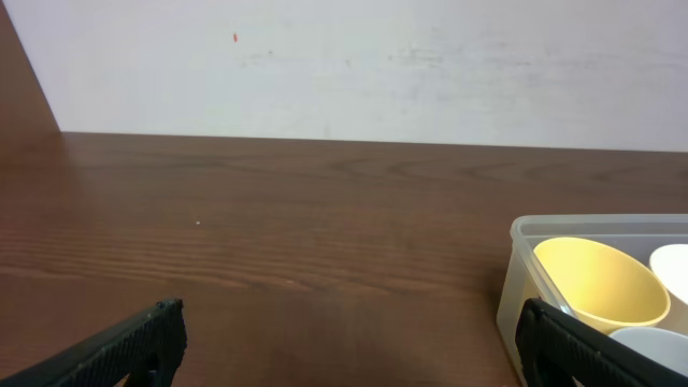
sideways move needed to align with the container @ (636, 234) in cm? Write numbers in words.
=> Right twenty-two centimetres.
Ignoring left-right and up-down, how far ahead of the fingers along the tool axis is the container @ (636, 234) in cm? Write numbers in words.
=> Fifteen centimetres.
